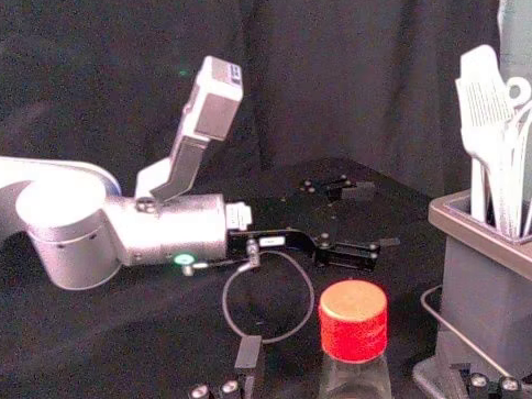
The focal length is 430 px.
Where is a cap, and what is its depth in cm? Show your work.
Location: (354, 303)
Endpoints: (352, 280), (352, 362)
Size in pixels = 362 - 280 = 82 px
Actual size ≈ 3.5 cm
Depth = focal length × actual size / size in pixels = 430 × 3.5 / 82 = 18.4 cm
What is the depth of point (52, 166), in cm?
35.5
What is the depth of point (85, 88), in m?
0.687
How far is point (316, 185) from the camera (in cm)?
42.6
